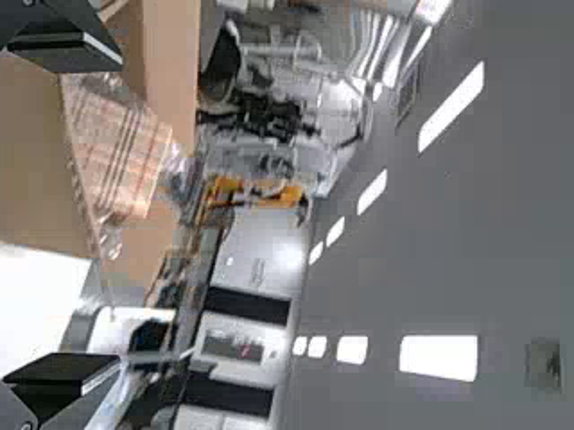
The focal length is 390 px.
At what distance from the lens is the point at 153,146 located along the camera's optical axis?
0.42m

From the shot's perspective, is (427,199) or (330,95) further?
(330,95)

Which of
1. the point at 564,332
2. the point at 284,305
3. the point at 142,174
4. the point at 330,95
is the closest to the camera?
the point at 142,174

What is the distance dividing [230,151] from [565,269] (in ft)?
13.96

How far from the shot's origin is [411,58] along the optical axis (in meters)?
5.11

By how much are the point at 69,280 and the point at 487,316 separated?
271.9 centimetres

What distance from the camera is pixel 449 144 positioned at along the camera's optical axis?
12.568 ft

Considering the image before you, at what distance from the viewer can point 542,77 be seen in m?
2.57

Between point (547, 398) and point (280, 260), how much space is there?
8524 mm

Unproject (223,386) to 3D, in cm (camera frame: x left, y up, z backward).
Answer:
(159.2, -432.6, -987.0)

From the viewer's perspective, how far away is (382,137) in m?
6.18

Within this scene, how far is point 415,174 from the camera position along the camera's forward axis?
457.1 centimetres

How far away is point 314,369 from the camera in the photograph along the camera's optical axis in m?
7.35

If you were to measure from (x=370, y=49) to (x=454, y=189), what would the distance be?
2.27 m

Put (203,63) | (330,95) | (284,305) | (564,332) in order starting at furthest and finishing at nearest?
1. (284,305)
2. (330,95)
3. (564,332)
4. (203,63)

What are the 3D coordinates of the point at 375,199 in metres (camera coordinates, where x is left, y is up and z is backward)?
(-1.384, 0.238, -5.968)

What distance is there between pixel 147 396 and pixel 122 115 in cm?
155.2

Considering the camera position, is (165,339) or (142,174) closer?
(142,174)

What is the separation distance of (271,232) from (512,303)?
27.136ft

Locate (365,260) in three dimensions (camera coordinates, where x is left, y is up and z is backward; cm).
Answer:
(-118.9, -69.4, -584.2)

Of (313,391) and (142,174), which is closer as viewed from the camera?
(142,174)

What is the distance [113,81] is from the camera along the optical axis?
1.350 feet

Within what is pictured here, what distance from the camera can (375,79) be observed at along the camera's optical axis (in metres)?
5.25
